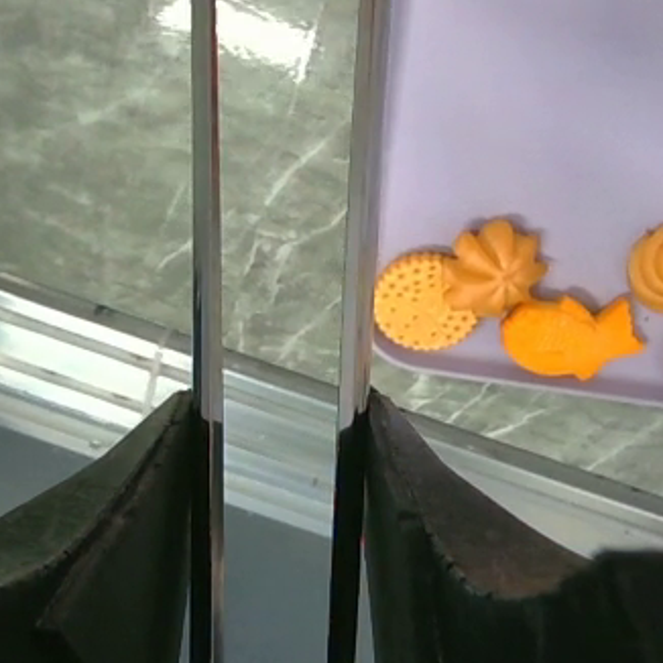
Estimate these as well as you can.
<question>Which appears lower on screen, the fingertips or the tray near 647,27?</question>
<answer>In the frame, the fingertips appear lower than the tray near 647,27.</answer>
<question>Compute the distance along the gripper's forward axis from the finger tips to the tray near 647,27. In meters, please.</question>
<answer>0.185 m ahead.</answer>
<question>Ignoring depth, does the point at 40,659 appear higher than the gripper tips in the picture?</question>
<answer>No.</answer>
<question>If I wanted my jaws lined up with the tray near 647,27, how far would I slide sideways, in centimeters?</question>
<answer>Should be 12.8 cm to the right.</answer>
